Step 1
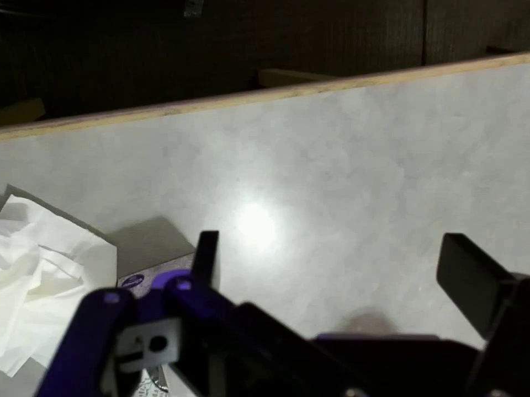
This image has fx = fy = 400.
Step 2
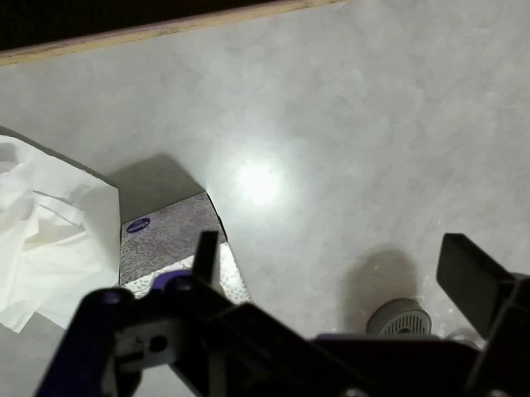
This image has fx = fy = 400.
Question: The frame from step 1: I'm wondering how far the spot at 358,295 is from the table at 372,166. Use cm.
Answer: 21.3 cm or so.

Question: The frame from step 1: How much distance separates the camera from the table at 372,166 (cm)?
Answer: 56.7 cm.

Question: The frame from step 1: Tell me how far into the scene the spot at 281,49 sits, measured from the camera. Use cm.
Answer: 127.9 cm.

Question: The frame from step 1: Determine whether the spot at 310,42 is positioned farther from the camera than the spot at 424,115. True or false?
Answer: true

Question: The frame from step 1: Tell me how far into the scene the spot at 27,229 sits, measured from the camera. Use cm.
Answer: Maybe 44.8 cm.

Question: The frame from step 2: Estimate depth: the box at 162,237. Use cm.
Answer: I'd estimate 43.2 cm.

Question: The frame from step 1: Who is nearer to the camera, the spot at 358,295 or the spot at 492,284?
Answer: Should be the spot at 492,284.

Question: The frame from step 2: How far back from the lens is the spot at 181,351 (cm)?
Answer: Approximately 11.6 cm.

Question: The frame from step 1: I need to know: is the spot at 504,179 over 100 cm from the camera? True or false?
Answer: false

